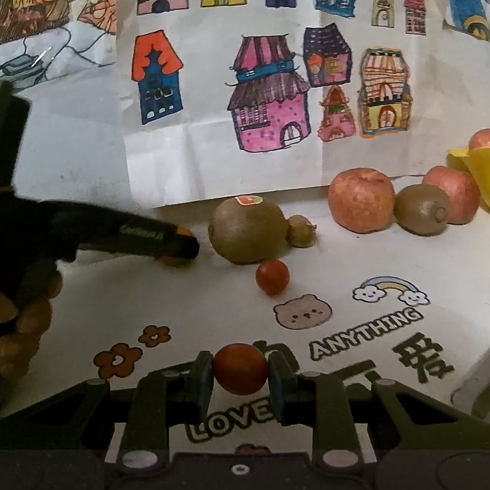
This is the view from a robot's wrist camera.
Q: Jaw opening for the tiny kiwi at pixel (301, 231)?
A: 2.5 cm
Q: Which one is deeper in the image, the red cherry tomato at pixel (240, 368) or the smaller kiwi at pixel (421, 208)?
A: the smaller kiwi
